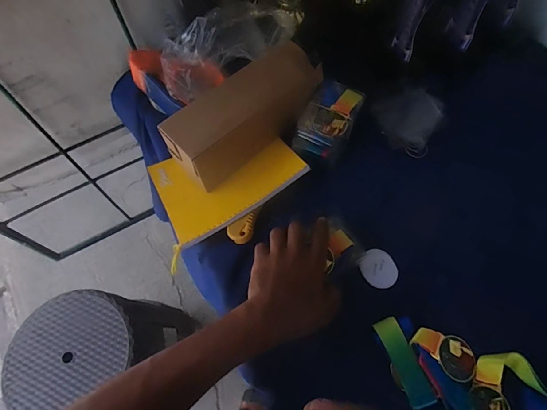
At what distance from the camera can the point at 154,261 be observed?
145.0 centimetres

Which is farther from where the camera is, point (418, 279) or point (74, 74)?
point (74, 74)

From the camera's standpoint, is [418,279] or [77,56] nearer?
[418,279]

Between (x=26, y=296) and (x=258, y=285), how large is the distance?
4.891ft

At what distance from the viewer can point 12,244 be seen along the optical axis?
4.825ft

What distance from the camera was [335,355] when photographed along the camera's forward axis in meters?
0.40

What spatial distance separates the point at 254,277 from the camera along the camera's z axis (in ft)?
1.29

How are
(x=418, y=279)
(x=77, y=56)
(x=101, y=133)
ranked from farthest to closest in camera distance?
(x=101, y=133) → (x=77, y=56) → (x=418, y=279)

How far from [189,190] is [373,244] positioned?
0.28 metres

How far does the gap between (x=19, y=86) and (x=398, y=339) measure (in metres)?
0.68

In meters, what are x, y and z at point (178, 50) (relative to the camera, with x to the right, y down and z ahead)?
(-0.129, -0.210, 0.464)

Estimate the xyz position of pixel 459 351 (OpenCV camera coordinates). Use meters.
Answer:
(0.218, 0.172, 0.402)

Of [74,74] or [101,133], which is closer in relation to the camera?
[74,74]

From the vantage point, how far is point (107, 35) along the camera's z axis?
57.4 centimetres

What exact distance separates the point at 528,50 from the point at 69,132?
0.85m

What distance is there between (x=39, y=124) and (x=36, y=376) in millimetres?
558

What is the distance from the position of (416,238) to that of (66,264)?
1.40 metres

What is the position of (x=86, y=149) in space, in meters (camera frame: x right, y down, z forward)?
(-0.403, -0.120, 0.737)

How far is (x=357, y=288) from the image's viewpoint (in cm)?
43.0

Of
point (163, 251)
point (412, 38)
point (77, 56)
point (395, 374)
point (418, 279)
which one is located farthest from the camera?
point (163, 251)

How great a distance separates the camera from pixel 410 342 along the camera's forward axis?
0.40 meters

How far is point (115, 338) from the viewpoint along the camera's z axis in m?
0.80

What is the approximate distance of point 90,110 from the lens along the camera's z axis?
67.4cm
